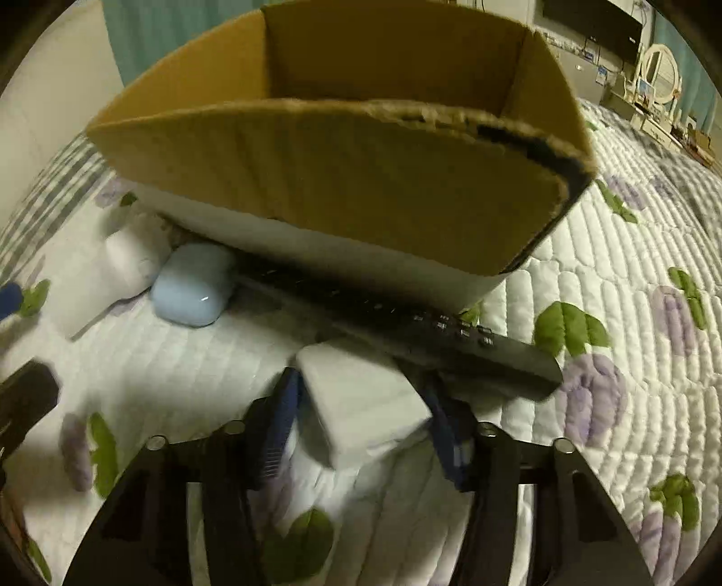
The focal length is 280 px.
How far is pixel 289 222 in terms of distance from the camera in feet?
0.297

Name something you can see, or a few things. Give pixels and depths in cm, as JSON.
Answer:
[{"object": "blue case", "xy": [194, 289], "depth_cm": 12.4}, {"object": "remote", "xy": [433, 334], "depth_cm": 9.7}, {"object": "white rectangular block", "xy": [361, 397], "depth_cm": 9.5}]

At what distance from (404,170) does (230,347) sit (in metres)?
0.110

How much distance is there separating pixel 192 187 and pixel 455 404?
0.428 feet

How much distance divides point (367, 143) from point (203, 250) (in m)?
0.119

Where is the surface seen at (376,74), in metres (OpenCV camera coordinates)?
(0.014, -0.195, 0.177)

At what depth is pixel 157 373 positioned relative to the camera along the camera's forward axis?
11.3cm

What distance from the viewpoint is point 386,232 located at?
0.078m

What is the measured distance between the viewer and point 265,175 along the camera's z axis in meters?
0.072

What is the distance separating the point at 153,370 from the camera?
0.371 ft

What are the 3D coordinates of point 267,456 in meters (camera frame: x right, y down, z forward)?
(-0.027, 0.045, 0.070)

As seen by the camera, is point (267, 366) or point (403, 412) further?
point (267, 366)

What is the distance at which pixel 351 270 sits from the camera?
0.347 ft

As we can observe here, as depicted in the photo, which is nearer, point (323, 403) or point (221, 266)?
point (323, 403)

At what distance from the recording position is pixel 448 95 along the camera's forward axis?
0.173 metres

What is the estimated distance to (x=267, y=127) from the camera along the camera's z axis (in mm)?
55

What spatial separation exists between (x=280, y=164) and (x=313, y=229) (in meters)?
0.027

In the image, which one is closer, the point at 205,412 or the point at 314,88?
the point at 205,412
